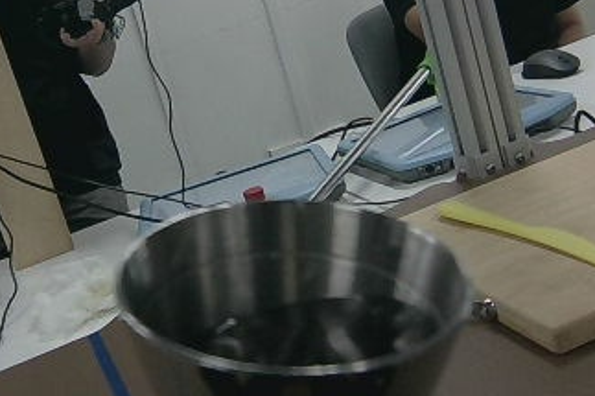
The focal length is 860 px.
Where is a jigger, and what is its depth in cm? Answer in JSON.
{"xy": [275, 385], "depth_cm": 17.8}
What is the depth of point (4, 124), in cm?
127.1
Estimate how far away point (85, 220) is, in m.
1.531
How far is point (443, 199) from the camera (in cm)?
74.5
